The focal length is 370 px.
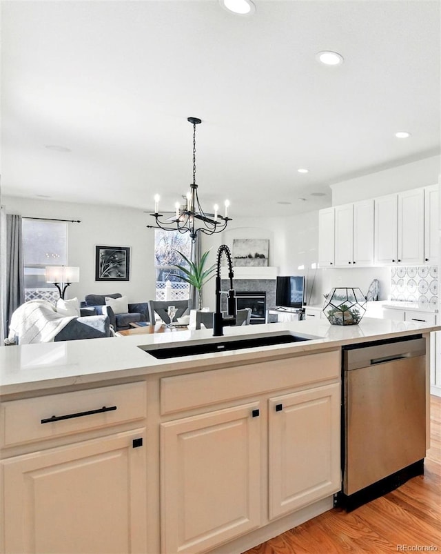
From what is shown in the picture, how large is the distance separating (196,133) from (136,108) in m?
0.68

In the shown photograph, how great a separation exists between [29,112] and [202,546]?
3305mm

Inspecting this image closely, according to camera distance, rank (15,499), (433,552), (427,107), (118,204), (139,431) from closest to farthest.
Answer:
1. (15,499)
2. (139,431)
3. (433,552)
4. (427,107)
5. (118,204)

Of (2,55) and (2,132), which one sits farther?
(2,132)

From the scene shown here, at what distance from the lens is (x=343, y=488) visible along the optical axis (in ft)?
6.34

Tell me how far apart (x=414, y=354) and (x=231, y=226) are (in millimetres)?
6483

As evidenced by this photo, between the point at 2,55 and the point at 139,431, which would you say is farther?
the point at 2,55

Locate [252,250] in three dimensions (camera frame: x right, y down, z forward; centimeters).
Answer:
(73, -61, 840)

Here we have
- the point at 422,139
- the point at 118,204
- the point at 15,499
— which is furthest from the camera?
the point at 118,204

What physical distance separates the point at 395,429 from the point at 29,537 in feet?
6.14

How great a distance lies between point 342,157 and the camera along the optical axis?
4.11 meters

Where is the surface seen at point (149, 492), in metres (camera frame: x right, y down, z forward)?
(-0.26, 0.81, 1.37)

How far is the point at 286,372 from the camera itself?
1.72 meters

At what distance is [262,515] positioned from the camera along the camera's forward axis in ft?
5.40

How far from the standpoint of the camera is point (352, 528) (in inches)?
71.6

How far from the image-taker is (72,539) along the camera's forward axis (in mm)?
1219

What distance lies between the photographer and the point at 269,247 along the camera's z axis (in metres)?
8.43

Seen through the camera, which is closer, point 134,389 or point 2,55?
point 134,389

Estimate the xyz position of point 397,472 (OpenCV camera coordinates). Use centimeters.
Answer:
(104, 115, 216)

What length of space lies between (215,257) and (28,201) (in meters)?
3.90

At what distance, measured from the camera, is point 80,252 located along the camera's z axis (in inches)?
280

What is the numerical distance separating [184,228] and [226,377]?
107 inches

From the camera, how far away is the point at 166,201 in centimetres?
662
